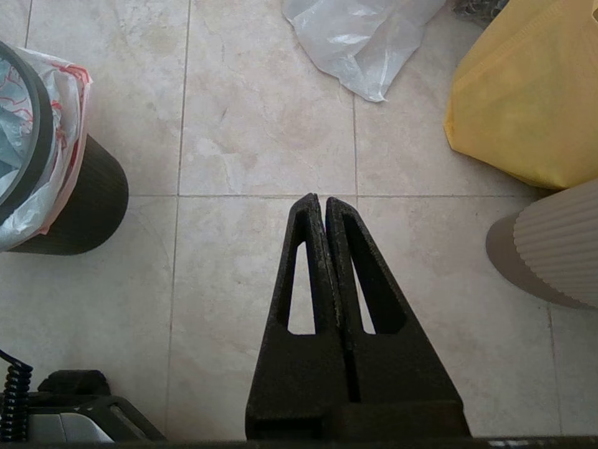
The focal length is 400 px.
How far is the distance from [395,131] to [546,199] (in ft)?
0.843

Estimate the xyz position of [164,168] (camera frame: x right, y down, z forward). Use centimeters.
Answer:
(-23.4, -9.6, 69.0)

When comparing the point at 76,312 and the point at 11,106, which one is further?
the point at 76,312

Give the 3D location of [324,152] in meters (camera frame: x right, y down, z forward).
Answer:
(0.041, -0.122, 0.690)

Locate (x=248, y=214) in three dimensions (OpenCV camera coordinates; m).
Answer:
(-0.087, -0.015, 0.673)

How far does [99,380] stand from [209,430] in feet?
0.600

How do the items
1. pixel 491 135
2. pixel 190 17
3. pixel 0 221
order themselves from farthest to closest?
1. pixel 190 17
2. pixel 491 135
3. pixel 0 221

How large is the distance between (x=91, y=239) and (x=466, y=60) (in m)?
0.646

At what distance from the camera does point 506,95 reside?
0.552 meters

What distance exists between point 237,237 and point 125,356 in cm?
26.0

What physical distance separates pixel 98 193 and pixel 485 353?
63.3cm

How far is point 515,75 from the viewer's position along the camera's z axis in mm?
530

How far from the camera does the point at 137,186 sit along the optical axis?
686 millimetres

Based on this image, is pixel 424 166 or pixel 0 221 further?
pixel 424 166

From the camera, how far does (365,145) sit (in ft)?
2.271

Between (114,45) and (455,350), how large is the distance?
0.794 m

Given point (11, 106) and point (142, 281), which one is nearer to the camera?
point (11, 106)

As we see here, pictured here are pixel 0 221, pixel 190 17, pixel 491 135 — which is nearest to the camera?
pixel 0 221

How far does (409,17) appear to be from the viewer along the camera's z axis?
0.701 meters

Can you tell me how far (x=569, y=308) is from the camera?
2.110ft

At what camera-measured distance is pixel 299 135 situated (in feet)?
2.283

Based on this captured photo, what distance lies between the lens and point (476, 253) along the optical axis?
0.660 m

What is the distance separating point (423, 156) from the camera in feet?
2.261
